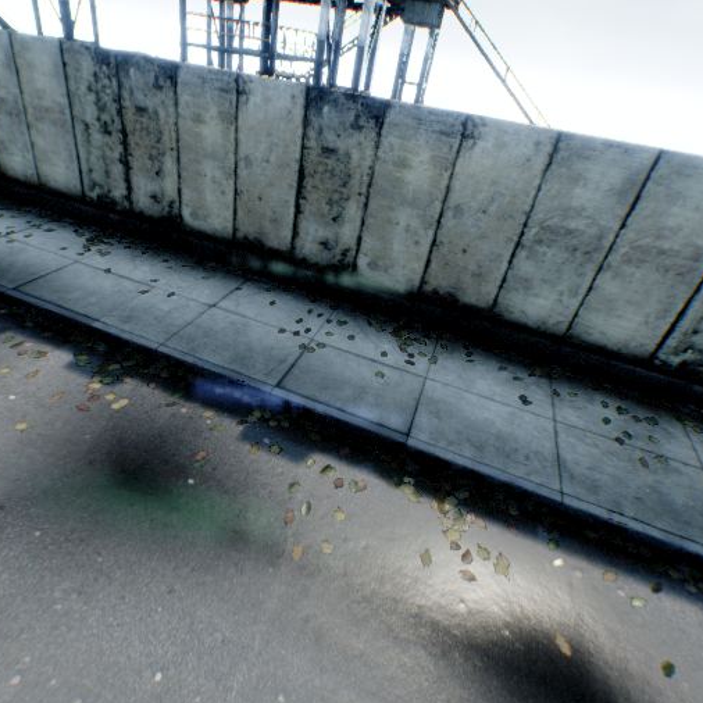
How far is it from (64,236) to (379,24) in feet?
30.1

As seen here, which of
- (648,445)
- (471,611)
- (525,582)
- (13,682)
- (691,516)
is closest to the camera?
(13,682)

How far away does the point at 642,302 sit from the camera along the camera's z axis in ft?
22.6

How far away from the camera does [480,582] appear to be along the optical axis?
181 inches

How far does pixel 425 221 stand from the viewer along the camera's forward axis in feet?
23.5

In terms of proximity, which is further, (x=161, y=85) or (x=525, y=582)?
(x=161, y=85)

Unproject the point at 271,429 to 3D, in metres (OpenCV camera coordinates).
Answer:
(-1.04, 1.00, 5.68)

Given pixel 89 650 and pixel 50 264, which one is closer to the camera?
pixel 89 650

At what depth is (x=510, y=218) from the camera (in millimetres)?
6794

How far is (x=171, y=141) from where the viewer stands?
7.74 metres

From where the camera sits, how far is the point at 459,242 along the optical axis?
23.6ft

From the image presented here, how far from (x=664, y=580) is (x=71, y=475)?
6.35m

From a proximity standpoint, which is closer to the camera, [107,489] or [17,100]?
[107,489]

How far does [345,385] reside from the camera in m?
6.36

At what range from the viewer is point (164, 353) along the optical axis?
6242 mm

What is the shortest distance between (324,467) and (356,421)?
2.49 ft

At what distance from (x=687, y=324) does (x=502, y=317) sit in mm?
2471

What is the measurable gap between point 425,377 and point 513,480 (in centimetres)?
194

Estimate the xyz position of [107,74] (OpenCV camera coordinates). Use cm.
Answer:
(-440, -500, 745)

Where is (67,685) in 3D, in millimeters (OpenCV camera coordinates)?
(-2114, 2471, 3249)

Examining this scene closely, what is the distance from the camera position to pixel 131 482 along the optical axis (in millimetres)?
4678

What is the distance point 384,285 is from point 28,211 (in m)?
8.11

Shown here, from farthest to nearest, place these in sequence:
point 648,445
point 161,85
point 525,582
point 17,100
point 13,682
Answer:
point 17,100 > point 161,85 > point 648,445 > point 525,582 > point 13,682
